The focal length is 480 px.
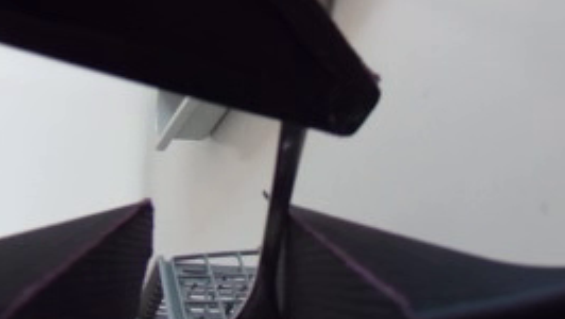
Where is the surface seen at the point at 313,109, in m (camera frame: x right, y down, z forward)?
(0.005, -0.008, 0.074)

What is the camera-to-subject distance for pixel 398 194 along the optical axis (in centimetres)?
26.5

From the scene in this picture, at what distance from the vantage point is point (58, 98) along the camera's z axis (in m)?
0.79

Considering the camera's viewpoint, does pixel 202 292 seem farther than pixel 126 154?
No

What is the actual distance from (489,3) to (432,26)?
42 millimetres

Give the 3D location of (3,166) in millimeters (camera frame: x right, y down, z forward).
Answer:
(-454, 25, 698)

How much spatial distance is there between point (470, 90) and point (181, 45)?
19.6 cm

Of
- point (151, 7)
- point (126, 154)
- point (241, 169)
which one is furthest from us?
point (126, 154)

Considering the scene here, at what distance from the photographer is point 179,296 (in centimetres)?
22.5

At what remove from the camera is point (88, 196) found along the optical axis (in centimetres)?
75.7

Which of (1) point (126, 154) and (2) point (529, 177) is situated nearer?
(2) point (529, 177)

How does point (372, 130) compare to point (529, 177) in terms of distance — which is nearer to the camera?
point (529, 177)

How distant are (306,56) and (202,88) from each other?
1.6 cm

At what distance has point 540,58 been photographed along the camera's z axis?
0.19 meters

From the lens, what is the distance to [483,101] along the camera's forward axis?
218mm

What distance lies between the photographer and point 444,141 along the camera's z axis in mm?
238

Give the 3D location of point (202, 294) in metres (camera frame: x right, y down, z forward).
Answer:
(-0.038, 0.068, 0.232)

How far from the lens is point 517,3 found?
20.0 centimetres

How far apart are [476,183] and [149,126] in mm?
710

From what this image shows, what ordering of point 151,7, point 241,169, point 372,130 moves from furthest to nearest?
point 241,169 → point 372,130 → point 151,7

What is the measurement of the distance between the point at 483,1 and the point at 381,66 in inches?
3.33

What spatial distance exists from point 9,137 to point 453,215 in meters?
0.74

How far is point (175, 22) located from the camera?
6.0cm
